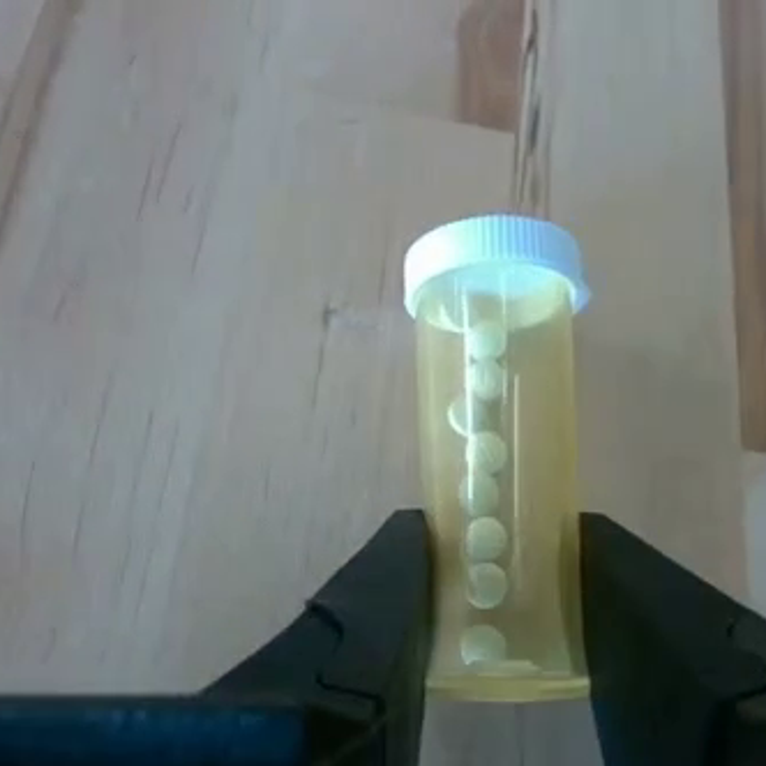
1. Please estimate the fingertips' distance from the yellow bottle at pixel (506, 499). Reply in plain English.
From the fingertips, the distance to the yellow bottle at pixel (506, 499) comes to 1.8 cm.
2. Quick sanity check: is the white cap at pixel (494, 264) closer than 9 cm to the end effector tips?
Yes
